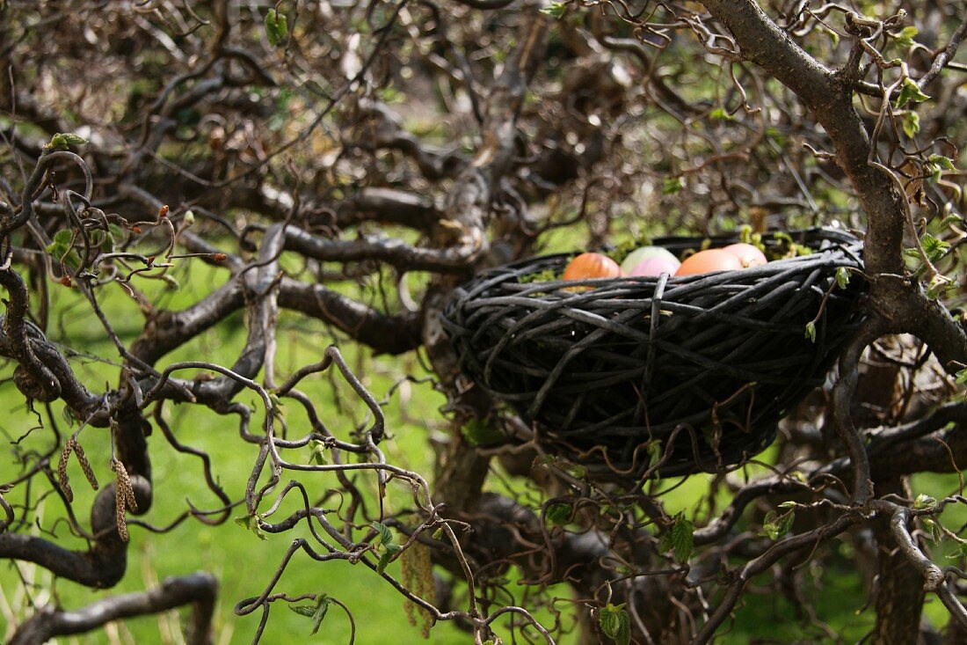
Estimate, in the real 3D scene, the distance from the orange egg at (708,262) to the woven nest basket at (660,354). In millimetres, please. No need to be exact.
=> Around 157 mm
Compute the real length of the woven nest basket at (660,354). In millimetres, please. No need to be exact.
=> Around 277 mm
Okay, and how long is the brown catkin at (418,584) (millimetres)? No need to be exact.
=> Around 72 mm
